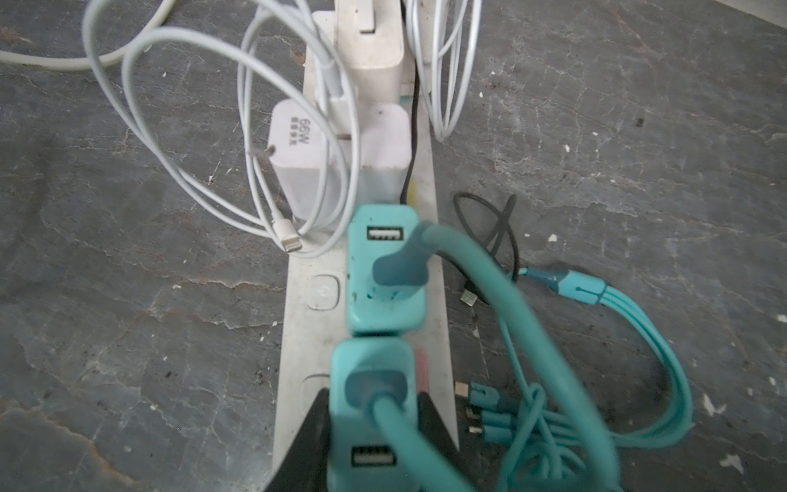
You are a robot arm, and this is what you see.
Operator: Advance the TCP 2cm along its approach direction: would it remain short of the long white plastic power strip? Format: JSON
Robot: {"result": true}
Operator: Is the target, the long white plastic power strip, left or right of where the fingers are? Format: JSON
Robot: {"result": "left"}
